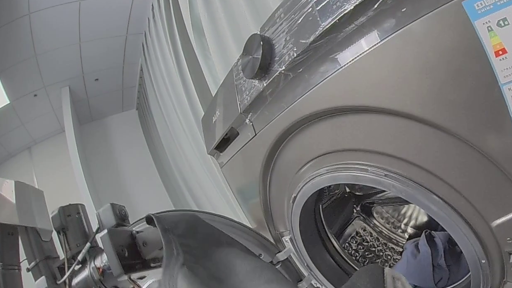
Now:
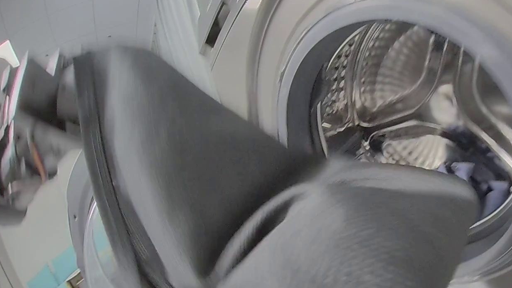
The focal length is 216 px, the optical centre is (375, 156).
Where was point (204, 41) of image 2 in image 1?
[213, 146]
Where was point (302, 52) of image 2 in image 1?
[311, 189]
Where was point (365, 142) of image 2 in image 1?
[358, 207]
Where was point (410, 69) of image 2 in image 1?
hidden
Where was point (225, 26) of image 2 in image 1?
[235, 144]
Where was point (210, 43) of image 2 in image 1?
[219, 149]
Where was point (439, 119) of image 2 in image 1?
hidden
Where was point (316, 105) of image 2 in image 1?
[320, 204]
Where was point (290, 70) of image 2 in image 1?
[301, 198]
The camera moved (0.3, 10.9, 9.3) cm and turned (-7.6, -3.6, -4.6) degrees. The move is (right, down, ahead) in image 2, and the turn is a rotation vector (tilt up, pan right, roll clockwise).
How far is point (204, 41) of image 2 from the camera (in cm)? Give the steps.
Same point in image 1: (213, 146)
Lens distortion: too large to triangulate
Depth by eye ≈ 28.7 cm
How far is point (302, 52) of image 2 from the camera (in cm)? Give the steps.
Same point in image 1: (311, 189)
Lens distortion: too large to triangulate
Depth by eye ≈ 20.5 cm
